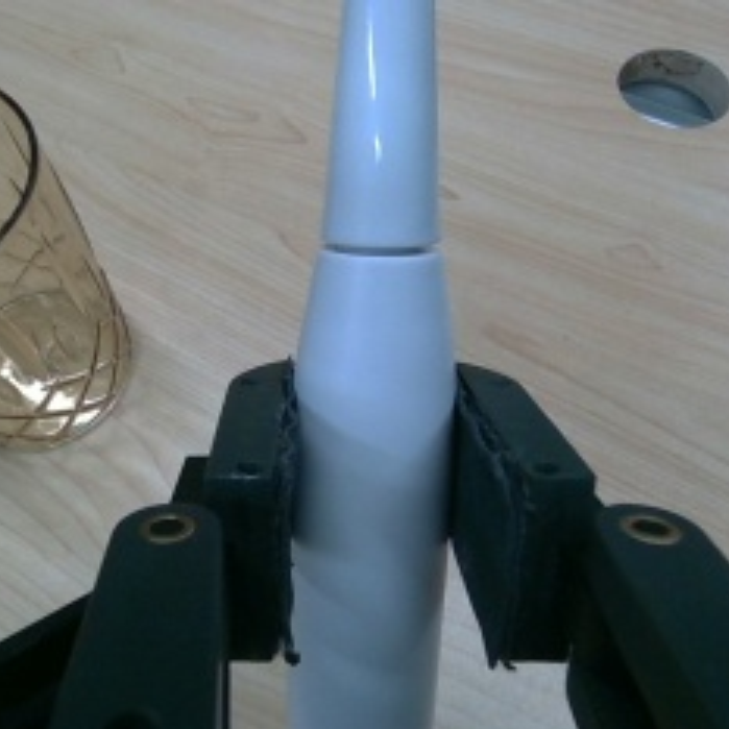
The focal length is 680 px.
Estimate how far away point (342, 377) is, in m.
0.09
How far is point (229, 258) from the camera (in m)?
0.27
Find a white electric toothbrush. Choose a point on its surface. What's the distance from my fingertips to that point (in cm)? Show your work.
Where the fingertips would meet: at (364, 427), depth ≈ 11.2 cm
White electric toothbrush: at (373, 367), depth ≈ 8.8 cm
Forward = object depth - fingertip depth = 8.8 - 11.2 = -2.4 cm
Right of the fingertips ≈ -0.1 cm
Down from the fingertips ≈ -0.9 cm
Straight-line distance = √(forward² + right² + down²) = √((-2.4)² + (-0.1)² + (-0.9)²) = 2.6 cm
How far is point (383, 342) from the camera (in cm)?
8.7
